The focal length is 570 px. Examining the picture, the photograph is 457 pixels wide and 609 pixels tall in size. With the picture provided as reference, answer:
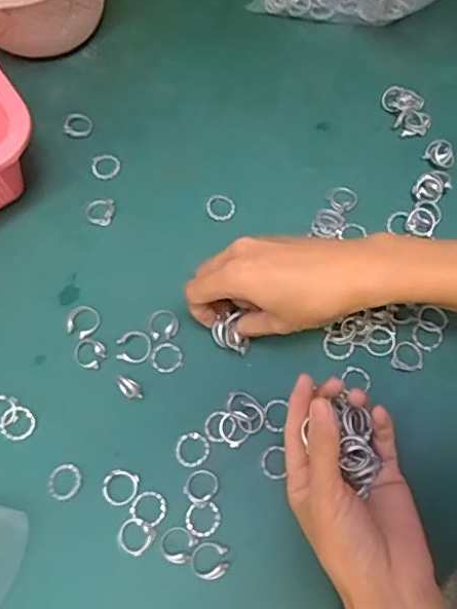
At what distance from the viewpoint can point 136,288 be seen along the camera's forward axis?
17.22 inches

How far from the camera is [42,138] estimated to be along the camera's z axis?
1.624 feet

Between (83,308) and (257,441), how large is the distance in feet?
0.52

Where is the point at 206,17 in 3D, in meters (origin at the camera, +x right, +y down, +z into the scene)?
(-0.016, -0.260, 0.533)

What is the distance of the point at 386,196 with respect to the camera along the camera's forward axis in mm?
452

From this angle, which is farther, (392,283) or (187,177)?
(187,177)

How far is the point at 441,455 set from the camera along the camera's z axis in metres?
0.37

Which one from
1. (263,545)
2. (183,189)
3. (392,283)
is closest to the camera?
(392,283)

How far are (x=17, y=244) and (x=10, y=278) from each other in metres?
0.03

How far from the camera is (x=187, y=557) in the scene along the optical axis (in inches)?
14.12

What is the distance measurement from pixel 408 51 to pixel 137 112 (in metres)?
0.25

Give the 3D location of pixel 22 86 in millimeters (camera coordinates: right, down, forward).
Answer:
(-175, -187, 518)

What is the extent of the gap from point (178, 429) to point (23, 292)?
15.9cm

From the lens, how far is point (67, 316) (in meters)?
0.43

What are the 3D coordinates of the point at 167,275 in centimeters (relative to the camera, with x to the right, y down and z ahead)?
(-4.3, -2.1, 44.0)

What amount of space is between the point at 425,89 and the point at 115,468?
1.304 feet

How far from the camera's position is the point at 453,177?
0.45 m

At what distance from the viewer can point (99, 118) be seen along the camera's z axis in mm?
499

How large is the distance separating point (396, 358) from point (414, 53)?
0.29 meters

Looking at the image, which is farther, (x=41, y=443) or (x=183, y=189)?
(x=183, y=189)

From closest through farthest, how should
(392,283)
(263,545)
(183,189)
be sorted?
(392,283)
(263,545)
(183,189)

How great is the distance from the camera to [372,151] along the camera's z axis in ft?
1.56
